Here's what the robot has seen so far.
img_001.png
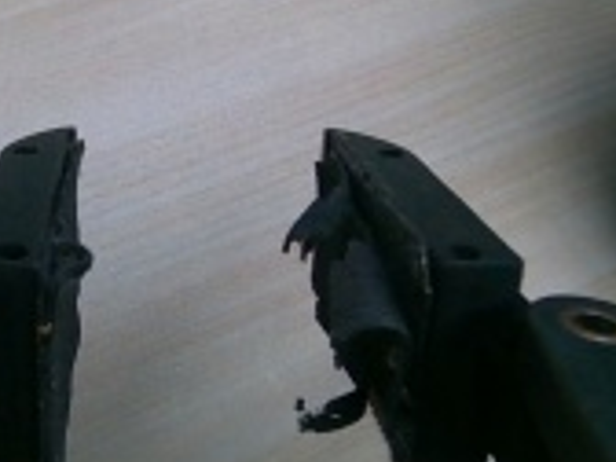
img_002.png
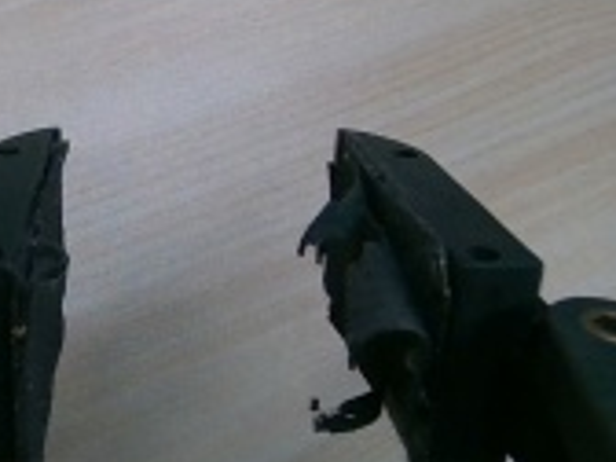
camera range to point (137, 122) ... 14.3 centimetres.
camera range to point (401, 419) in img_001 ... 8.6 centimetres.
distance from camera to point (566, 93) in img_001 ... 18.7 centimetres.
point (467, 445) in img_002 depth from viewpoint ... 8.4 centimetres.
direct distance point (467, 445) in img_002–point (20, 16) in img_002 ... 11.1 centimetres.
